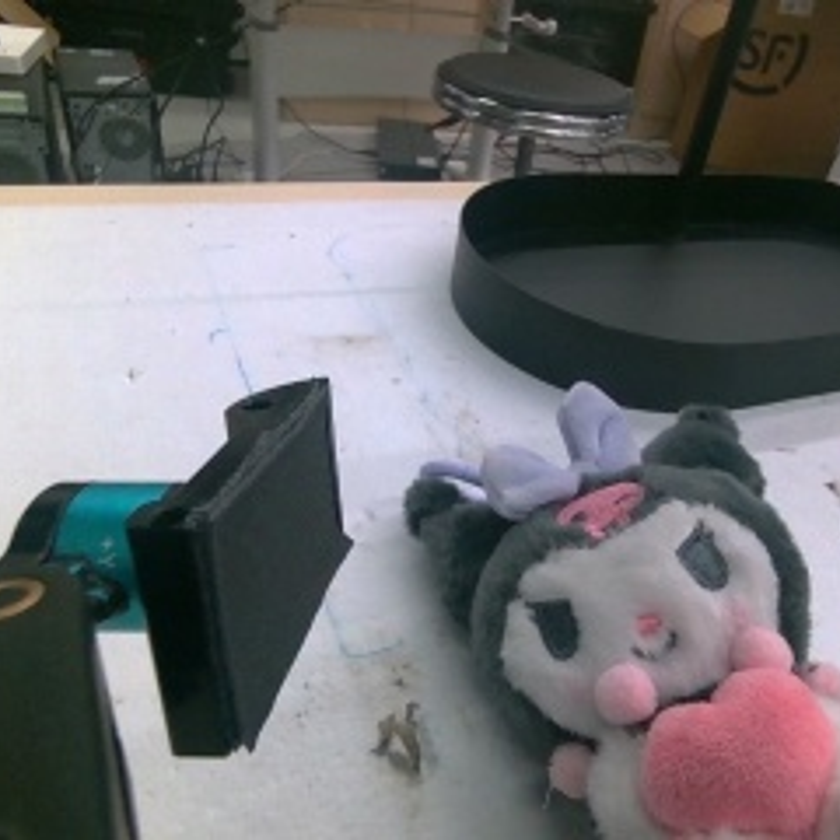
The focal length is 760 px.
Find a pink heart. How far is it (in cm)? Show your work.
Location: (743, 747)
Edges: (645, 752), (834, 752)
Size in the image = 834 − 645 = 189 px
Real size ≈ 2.6 cm
Depth = focal length × real size / size in the image = 760 × 2.6 / 189 = 10.5 cm
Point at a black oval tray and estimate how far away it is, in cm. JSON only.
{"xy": [733, 288], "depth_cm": 37.0}
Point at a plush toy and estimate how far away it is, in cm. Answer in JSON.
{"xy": [624, 568], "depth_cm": 13.1}
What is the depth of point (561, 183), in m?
0.37
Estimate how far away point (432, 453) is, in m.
0.23
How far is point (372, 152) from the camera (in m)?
2.23
